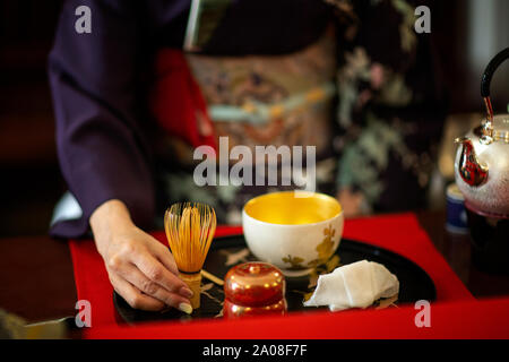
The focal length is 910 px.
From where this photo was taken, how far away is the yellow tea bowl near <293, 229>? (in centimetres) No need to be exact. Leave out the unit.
101

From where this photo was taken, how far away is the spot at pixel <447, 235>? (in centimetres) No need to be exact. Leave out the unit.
120

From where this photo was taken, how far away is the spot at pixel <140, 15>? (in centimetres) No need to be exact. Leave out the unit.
143

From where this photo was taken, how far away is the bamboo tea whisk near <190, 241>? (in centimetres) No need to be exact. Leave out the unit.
98

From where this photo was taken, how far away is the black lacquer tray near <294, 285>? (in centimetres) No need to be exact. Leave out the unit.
104

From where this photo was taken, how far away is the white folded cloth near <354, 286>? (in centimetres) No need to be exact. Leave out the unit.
97

